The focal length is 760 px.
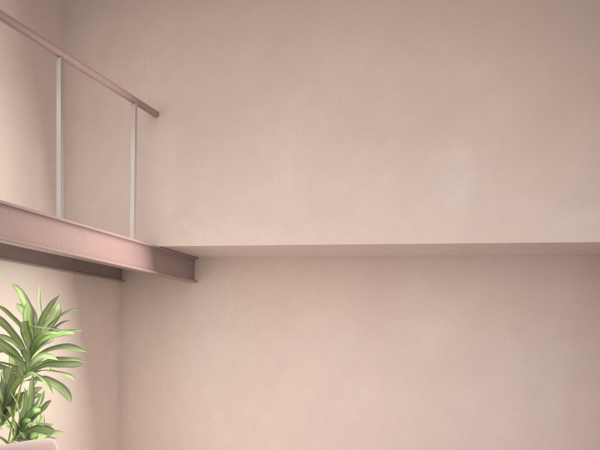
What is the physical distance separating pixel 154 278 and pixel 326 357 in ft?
5.47

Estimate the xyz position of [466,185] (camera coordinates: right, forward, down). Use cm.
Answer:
(108, 523, -24)

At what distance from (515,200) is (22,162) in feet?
11.2

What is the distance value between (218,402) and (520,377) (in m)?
2.44

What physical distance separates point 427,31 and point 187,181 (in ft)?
6.29

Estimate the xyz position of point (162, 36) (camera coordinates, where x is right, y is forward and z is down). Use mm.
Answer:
(-1009, 6075, -1316)

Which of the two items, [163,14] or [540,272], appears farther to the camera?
[163,14]

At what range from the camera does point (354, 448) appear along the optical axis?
5817mm

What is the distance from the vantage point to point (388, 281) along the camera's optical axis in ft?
19.6

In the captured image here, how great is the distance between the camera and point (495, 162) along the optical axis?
519 cm

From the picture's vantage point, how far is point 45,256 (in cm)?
566

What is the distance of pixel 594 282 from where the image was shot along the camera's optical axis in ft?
18.1

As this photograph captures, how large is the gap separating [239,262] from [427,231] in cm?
176

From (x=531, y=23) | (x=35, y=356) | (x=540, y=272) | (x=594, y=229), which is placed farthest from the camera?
(x=540, y=272)

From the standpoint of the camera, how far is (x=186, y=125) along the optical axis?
5.91 m

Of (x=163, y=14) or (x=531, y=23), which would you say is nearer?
(x=531, y=23)

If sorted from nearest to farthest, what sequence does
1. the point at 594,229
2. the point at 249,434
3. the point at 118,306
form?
the point at 594,229
the point at 249,434
the point at 118,306

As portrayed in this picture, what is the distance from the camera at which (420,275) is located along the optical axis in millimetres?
5897

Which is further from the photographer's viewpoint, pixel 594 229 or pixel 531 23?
pixel 531 23

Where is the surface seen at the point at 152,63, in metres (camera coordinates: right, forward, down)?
(-1.08, 6.07, -1.13)

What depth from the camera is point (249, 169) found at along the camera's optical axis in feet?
18.7

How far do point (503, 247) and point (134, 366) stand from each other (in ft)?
10.6

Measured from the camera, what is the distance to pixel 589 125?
5.06 meters
